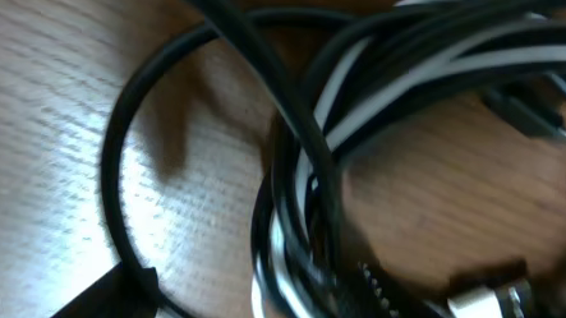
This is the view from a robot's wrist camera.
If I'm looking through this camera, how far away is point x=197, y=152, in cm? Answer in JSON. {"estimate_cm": 10.7}
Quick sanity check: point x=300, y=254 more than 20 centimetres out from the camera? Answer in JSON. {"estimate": false}
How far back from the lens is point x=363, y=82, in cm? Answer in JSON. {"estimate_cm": 9.2}
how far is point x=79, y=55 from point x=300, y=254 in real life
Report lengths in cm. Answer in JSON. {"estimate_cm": 6.9}
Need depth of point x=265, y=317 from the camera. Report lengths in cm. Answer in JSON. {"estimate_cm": 13.4}
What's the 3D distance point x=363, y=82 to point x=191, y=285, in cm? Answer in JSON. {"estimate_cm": 8.1}
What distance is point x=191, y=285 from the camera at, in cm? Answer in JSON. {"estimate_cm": 12.8}
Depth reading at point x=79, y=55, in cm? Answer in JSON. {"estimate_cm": 9.0}
